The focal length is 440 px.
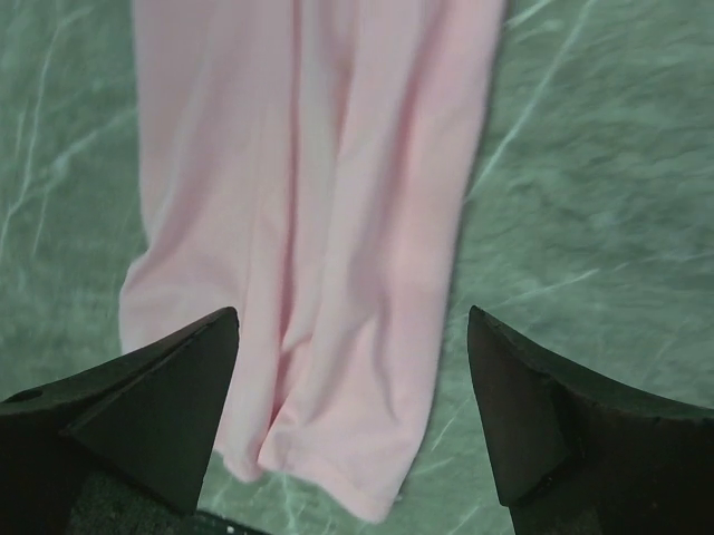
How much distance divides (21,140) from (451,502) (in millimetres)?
406

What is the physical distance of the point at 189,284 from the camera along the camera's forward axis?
1.029ft

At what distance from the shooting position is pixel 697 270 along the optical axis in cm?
23.7

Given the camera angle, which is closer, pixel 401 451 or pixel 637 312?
pixel 637 312

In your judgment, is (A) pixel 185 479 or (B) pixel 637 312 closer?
(A) pixel 185 479

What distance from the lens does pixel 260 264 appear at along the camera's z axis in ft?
0.971

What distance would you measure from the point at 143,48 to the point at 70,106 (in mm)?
72

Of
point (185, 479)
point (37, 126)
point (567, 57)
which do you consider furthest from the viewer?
point (37, 126)

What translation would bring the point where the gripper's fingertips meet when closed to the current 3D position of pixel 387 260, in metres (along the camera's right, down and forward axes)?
(0.019, -0.022, 0.126)

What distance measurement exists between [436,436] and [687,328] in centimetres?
16.4

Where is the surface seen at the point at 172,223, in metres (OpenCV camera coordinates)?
(-0.135, -0.029, 0.305)

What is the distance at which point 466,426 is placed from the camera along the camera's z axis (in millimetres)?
289

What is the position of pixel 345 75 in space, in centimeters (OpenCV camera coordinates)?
(-1.2, -11.1, 25.6)

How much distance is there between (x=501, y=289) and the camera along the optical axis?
26.4cm

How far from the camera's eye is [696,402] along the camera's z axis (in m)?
0.253

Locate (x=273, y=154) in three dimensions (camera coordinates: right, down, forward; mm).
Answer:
(-58, -70, 277)

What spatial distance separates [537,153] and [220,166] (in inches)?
7.71

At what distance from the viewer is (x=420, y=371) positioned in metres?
0.288

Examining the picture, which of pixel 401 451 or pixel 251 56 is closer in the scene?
pixel 251 56

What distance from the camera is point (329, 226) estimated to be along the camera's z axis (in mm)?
278

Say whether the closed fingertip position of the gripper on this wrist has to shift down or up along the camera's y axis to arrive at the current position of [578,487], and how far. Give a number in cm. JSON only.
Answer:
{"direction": "down", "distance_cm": 1.7}

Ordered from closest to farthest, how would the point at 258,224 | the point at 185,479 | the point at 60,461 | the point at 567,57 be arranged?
the point at 60,461, the point at 185,479, the point at 567,57, the point at 258,224

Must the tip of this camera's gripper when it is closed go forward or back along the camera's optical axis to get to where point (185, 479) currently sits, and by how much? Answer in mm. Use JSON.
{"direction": "back", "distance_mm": 42}

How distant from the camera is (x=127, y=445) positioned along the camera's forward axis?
0.268 feet

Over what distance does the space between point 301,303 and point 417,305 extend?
78mm

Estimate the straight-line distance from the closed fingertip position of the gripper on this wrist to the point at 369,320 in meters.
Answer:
0.140

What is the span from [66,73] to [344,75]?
0.198 meters
